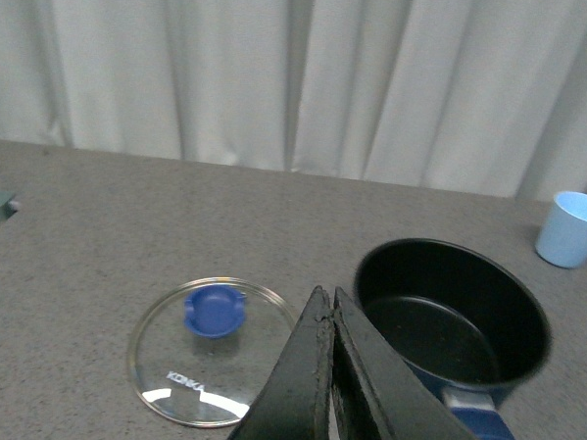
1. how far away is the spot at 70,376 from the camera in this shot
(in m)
Depth: 0.34 m.
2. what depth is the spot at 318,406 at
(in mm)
It's about 62 mm away.
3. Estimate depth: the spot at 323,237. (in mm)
543 mm.
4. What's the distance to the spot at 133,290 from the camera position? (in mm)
About 434 mm.
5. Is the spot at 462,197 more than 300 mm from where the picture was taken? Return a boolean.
true
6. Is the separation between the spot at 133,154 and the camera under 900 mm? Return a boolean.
true
